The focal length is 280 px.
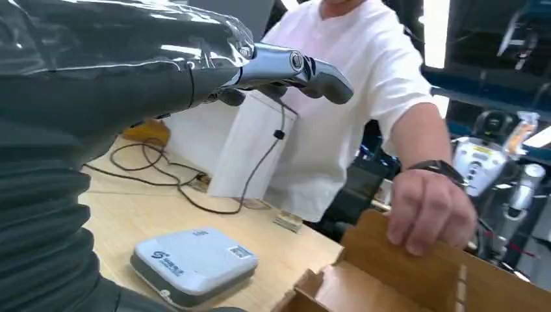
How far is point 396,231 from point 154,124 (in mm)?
873

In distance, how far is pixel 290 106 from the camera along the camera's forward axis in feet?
2.603

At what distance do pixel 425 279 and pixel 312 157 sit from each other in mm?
545

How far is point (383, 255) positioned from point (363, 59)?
55.0cm

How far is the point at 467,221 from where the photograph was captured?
268 millimetres

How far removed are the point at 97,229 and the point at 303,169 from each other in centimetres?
58.5

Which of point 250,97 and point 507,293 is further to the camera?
point 250,97

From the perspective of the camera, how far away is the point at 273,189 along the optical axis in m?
0.877

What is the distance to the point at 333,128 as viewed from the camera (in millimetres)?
754

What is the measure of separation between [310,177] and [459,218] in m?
0.565

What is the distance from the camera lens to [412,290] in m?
0.266

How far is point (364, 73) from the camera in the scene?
0.703 metres

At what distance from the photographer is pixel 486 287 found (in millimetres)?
239

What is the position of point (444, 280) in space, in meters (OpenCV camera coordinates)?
(0.155, 0.112, 0.255)

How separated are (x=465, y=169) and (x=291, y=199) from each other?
149.8 centimetres

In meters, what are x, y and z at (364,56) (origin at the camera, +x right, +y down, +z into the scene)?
(0.225, -0.249, 0.697)

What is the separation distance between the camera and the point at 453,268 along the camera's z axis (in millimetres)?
252

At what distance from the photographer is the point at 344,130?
75.4cm

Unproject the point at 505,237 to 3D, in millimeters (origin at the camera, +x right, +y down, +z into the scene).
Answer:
(1405, 486, 1693)
